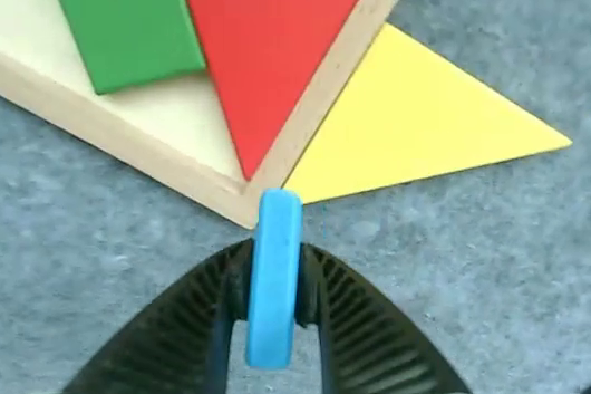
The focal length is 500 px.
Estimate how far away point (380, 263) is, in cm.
17.5
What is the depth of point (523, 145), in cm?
15.2
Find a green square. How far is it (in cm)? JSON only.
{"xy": [129, 17], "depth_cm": 14.1}
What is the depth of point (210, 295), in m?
0.102
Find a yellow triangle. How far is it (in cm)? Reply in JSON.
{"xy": [406, 116], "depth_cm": 15.1}
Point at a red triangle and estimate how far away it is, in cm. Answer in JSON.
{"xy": [273, 27], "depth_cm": 14.3}
